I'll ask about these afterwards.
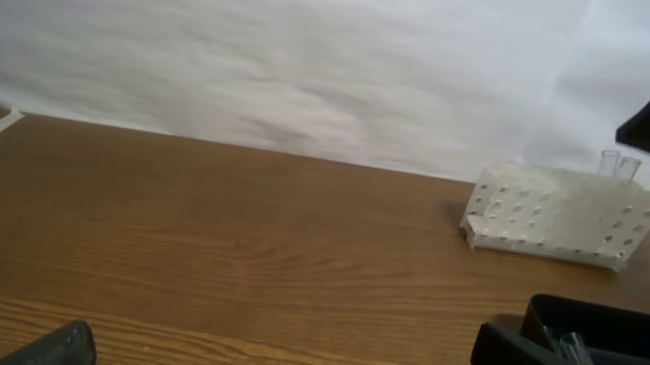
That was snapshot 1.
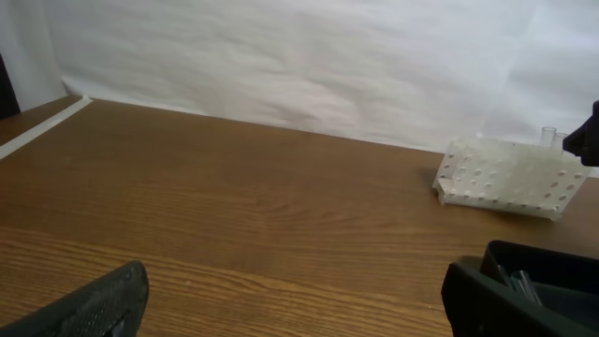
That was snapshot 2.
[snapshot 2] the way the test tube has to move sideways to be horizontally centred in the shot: left.
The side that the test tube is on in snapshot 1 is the right.
